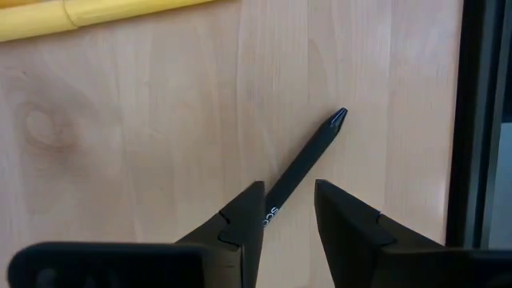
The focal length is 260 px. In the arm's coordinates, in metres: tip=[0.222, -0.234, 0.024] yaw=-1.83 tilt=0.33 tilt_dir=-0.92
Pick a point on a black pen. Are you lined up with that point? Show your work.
Black pen: at (308, 160)
Going straight down, the gripper lands at: (266, 177)
Gap right in the picture ≈ 0.021 m
Gap up in the picture ≈ 0.010 m
Picture right, in the arm's axes = (cos(yaw), sin(yaw)) = (cos(-1.83), sin(-1.83)) = (-0.256, -0.967)
Picture up, in the arm's axes = (-sin(yaw), cos(yaw)) = (0.967, -0.256)
Move = gap right × picture right + gap up × picture up = 0.021 × (-0.256, -0.967) + 0.010 × (0.967, -0.256) = (0.004, -0.023) m
Target = tip + move = (0.222, -0.234) + (0.004, -0.023) = (0.226, -0.257) m
Length of the move = √(0.004² + (-0.023)²) = 0.023 m
Lined up (within 0.02 m)? 0.023 ≥ 0.02, so no
